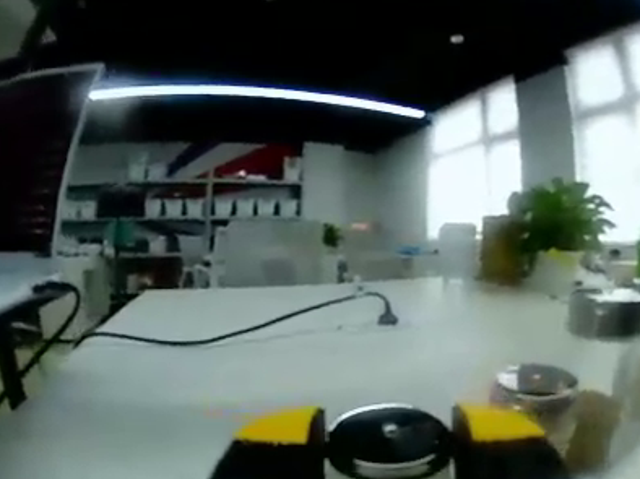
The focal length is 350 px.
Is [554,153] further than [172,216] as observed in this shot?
No

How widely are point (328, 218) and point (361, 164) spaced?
1184 mm

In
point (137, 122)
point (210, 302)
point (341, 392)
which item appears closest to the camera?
point (341, 392)

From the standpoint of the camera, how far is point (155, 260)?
15.819 feet

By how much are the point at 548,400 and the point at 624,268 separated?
1189 millimetres

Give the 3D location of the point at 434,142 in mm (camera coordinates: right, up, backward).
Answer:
(1524, 1362, -4336)

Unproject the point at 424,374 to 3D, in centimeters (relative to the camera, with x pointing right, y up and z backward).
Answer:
(11.5, -15.4, -35.0)

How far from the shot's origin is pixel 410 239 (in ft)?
16.11

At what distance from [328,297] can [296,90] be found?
10.747 feet

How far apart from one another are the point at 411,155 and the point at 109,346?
4.97 m

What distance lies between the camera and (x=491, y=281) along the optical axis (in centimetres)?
109.4

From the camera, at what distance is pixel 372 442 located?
0.285 ft

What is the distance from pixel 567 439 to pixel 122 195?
17.023 feet

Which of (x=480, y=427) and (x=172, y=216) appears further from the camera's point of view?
(x=172, y=216)

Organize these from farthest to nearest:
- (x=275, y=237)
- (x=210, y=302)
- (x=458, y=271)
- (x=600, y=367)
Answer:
(x=275, y=237)
(x=458, y=271)
(x=210, y=302)
(x=600, y=367)

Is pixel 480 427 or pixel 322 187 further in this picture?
pixel 322 187

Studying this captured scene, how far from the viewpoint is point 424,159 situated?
179.29 inches

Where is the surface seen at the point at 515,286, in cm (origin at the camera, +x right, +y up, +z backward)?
(63.4, -15.2, -96.8)

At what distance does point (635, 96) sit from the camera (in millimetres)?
1542

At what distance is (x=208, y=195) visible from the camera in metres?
4.98

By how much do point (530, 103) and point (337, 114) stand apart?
3.08 meters

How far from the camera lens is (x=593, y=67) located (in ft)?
6.17

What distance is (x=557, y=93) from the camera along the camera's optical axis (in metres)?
2.31
